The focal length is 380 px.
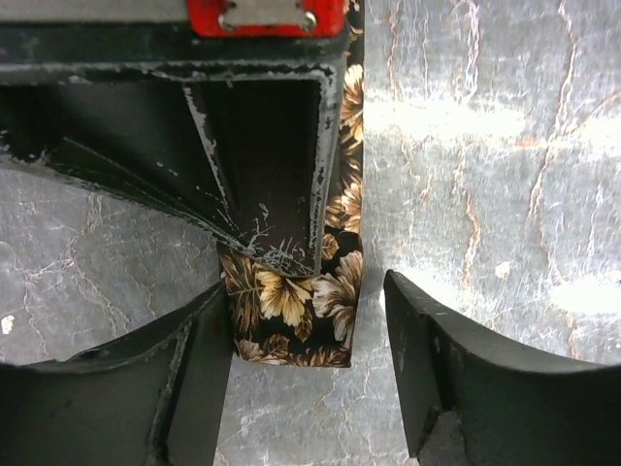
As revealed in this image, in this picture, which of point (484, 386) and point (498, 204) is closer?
point (484, 386)

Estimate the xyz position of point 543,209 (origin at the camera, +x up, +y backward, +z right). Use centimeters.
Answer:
(1.1, -15.9, 9.6)

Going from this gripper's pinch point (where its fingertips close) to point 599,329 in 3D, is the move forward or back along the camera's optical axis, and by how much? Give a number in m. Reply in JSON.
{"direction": "forward", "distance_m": 0.023}

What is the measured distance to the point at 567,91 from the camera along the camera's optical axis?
151mm

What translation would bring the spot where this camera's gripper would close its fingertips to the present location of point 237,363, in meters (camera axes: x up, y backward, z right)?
(-0.036, -0.011, -0.032)

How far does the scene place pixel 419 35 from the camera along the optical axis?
14.3 centimetres

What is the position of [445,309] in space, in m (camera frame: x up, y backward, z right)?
(-0.021, -0.105, 0.036)

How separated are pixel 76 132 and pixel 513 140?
0.151 metres

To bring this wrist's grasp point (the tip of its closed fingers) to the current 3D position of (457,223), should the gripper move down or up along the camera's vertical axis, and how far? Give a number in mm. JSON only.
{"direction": "up", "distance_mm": 23}

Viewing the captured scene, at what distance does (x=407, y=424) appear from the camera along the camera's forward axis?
4.60 inches

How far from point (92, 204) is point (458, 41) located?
0.501 feet

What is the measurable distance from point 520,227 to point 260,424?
0.461 feet

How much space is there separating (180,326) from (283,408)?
0.093m

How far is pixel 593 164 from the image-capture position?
0.158 m

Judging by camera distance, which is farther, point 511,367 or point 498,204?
point 498,204

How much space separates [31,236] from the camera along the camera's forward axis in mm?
144

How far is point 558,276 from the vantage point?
165mm

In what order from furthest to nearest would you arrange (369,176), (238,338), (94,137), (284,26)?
(369,176), (238,338), (94,137), (284,26)

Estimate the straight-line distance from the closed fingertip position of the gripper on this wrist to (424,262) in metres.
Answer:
0.048

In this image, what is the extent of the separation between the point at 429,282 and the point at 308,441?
89 millimetres

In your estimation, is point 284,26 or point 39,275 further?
point 39,275

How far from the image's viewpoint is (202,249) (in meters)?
0.150

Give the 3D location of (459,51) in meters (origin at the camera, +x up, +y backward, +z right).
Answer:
(0.070, -0.145, 0.055)

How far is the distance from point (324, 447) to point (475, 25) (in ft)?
0.612

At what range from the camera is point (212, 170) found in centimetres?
8.6

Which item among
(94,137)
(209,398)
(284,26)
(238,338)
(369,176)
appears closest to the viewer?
(284,26)

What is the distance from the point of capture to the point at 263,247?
10.6 centimetres
